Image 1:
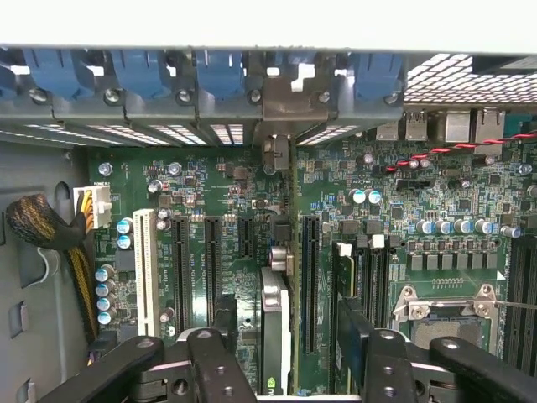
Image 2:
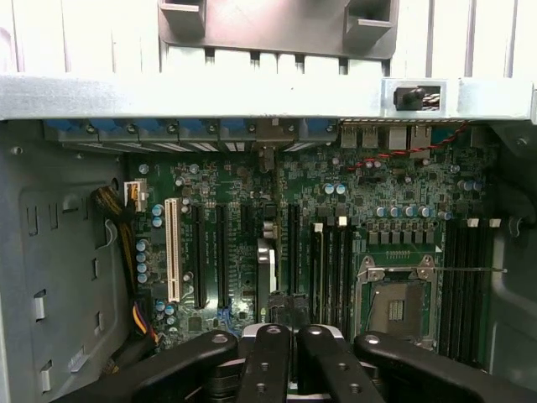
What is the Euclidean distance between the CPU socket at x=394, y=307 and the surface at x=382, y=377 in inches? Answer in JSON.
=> {"value_in": 8.9}
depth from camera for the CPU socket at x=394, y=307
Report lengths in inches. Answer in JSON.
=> {"value_in": 11.8}
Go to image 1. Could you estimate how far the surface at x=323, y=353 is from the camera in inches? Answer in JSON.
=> {"value_in": 8.7}
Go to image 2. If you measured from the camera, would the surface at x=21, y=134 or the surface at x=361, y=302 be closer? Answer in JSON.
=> {"value": "surface at x=21, y=134"}
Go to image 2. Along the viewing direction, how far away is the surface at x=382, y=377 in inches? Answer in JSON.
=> {"value_in": 3.8}
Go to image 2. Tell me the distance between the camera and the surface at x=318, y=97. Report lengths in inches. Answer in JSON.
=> {"value_in": 5.2}
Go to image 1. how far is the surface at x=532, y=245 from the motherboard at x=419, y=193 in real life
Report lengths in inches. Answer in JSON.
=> {"value_in": 3.3}
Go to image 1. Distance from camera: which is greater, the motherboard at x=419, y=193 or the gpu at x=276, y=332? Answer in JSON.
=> {"value": "motherboard"}
